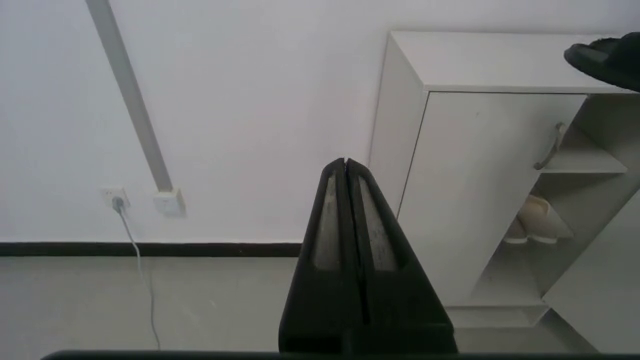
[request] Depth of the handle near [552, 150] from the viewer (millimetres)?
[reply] 451 millimetres.
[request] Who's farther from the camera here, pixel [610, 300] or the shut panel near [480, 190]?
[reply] Pixel [610, 300].
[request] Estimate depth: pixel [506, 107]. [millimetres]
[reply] 407 millimetres.
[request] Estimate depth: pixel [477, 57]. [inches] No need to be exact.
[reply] 18 inches.
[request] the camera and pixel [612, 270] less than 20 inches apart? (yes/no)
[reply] No.
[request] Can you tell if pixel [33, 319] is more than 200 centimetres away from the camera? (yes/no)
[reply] No.
